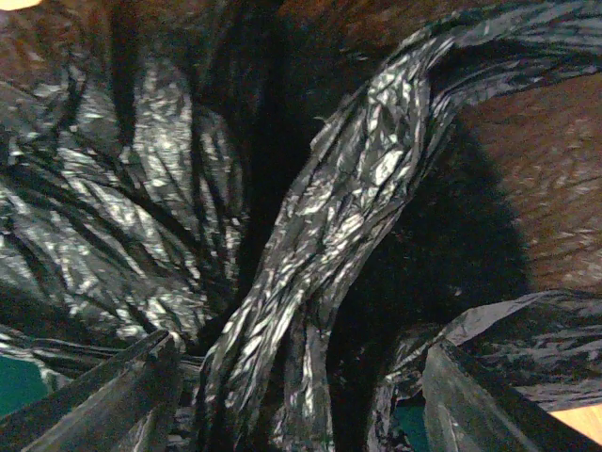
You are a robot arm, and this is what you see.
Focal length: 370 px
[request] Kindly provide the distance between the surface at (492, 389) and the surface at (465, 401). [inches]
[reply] ~0.4 inches
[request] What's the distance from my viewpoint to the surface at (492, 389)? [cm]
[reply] Estimated at 6.6 centimetres.
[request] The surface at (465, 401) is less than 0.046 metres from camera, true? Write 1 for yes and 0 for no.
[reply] 0
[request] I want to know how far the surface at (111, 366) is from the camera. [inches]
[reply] 2.7 inches, roughly.
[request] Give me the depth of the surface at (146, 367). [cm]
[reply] It's 7.5 centimetres away.
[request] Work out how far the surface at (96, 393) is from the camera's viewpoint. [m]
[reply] 0.060 metres or so.
